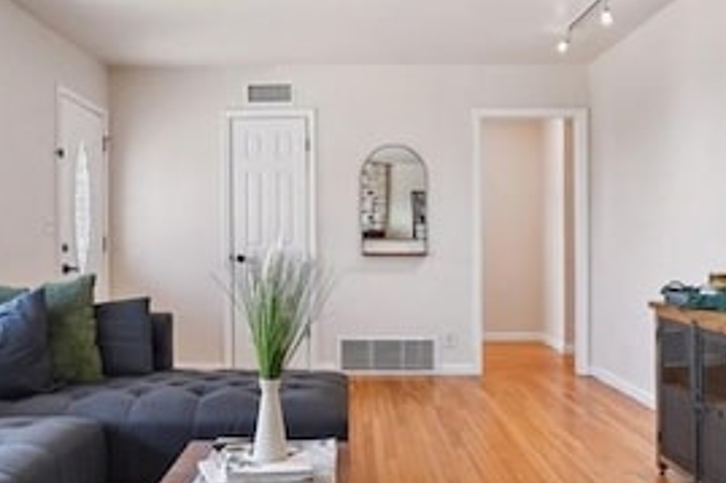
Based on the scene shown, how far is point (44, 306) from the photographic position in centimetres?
338

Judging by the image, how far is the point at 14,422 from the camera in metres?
2.77

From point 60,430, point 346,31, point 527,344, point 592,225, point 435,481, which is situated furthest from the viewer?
point 527,344

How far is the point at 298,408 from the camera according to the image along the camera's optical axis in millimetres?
3090

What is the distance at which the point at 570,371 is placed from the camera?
6315mm

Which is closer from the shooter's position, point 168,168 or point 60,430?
point 60,430

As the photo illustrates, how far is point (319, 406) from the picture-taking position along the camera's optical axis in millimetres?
3129

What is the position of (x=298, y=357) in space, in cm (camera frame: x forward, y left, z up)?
(616, 53, -91)

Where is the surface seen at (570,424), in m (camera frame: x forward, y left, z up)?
(4.59, -1.20, -1.06)

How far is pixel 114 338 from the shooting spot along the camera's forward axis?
3.68 meters

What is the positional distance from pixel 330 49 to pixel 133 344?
9.36 feet

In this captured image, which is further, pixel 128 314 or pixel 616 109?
pixel 616 109

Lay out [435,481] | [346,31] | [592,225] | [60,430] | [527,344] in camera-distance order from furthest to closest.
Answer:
[527,344], [592,225], [346,31], [435,481], [60,430]

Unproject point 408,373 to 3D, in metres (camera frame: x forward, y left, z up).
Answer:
(6.16, -0.35, -1.03)

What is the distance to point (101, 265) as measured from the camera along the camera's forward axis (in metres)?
5.97

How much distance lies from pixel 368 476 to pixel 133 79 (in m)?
3.94

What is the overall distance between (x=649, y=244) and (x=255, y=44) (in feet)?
9.85

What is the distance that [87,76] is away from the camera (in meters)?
5.59

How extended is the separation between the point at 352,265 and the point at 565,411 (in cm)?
206

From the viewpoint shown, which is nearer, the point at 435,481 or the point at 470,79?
the point at 435,481

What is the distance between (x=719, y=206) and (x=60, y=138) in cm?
404

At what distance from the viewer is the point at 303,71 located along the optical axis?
20.1ft

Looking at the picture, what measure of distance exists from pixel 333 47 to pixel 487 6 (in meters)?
1.39
